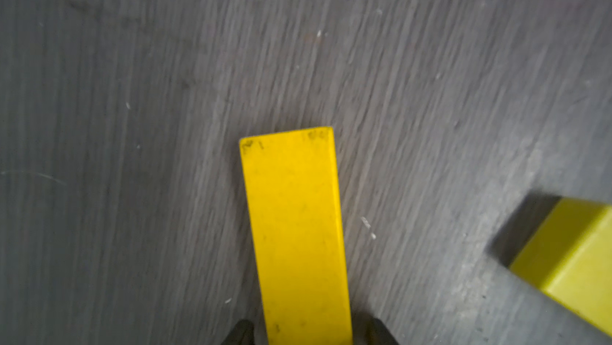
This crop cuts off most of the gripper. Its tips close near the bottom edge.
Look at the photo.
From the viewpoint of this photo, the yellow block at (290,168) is 7 centimetres away.
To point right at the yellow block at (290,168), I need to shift 0 centimetres left and 6 centimetres up.
